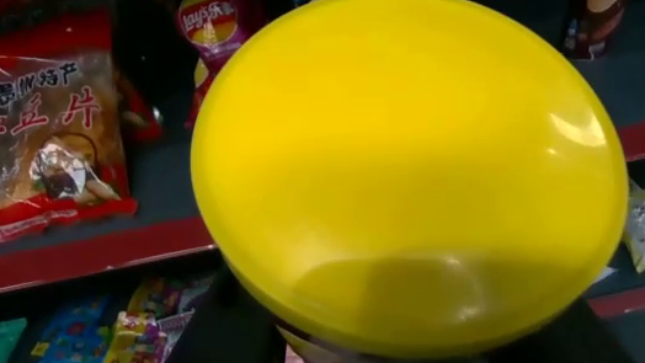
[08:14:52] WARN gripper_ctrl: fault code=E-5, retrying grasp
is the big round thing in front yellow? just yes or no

yes

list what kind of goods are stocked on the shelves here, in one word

snacks

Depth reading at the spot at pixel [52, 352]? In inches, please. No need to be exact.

The spot at pixel [52, 352] sits about 32 in away.

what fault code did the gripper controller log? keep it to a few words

fault code E-5

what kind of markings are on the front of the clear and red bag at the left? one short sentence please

it has large chinese characters printed on it.

